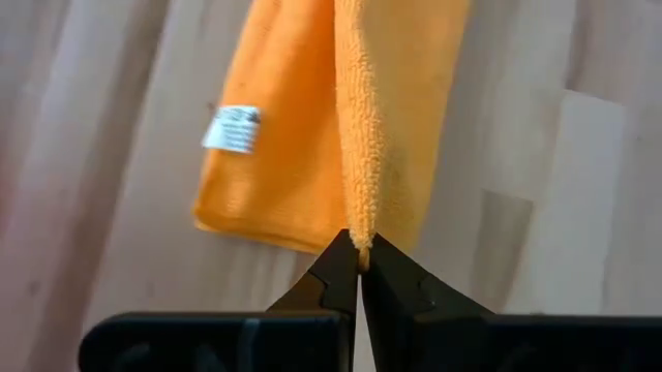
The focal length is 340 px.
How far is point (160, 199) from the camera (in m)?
0.17
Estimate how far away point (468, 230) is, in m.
0.19
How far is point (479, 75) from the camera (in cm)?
19.7
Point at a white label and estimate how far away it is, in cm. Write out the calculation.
Location: (233, 128)
Edges: (228, 151), (235, 105)
Size in the image = sqrt((235 - 228)^2 + (151 - 105)^2) = 47 px
Actual size: about 2.2 cm
Depth = focal length * actual size / size in the image = 340 * 2.2 / 47 = 15.9 cm
